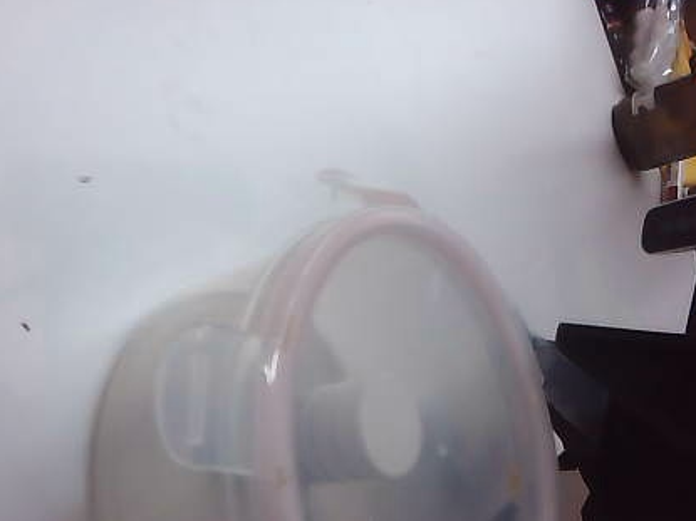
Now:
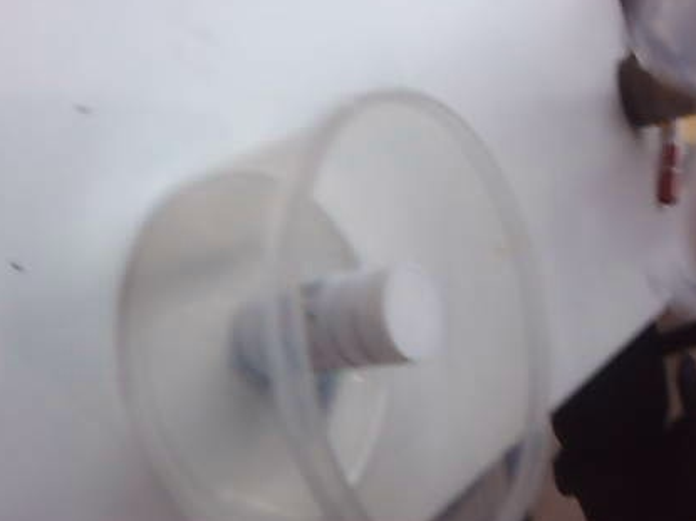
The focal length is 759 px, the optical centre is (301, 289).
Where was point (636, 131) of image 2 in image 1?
[635, 174]
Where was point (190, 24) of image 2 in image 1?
[182, 94]
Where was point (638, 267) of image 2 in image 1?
[645, 307]
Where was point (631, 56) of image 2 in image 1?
[624, 104]
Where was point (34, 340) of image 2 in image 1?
[36, 395]
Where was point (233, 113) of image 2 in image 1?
[226, 174]
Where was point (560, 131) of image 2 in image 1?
[556, 177]
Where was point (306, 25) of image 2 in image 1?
[295, 90]
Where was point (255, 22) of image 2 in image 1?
[246, 89]
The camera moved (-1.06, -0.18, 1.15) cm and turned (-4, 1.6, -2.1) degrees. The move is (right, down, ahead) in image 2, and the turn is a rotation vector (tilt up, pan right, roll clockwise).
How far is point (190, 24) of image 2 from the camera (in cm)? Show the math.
Same point in image 1: (182, 94)
Lens distortion: small
With the camera's turn undone = (182, 94) rotated by (4, -1.6, 2.1) degrees = (166, 31)
Shift in x = 166 - 190 = -24 px
Pixels from centre = 166 - 301 = -135 px
Depth = (focal length * move right - pixels from centre * move ahead) / shift = (759 * (-1.06) - (-135) * 1.15) / (-24) = (-804.54 - (-155.25)) / (-24) = -649.29 / (-24) = 27.1 cm
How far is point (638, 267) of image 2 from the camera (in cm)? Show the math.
Same point in image 1: (645, 307)
Lens distortion: small
With the camera's turn undone = (645, 307) rotated by (4, -1.6, 2.1) degrees = (620, 266)
Shift in x = 620 - 638 = -18 px
Pixels from centre = 620 - 301 = 319 px
Depth = (focal length * move right - pixels from centre * move ahead) / shift = (759 * (-1.06) - 319 * 1.15) / (-18) = (-804.54 - 366.85) / (-18) = -1171.39 / (-18) = 65.1 cm
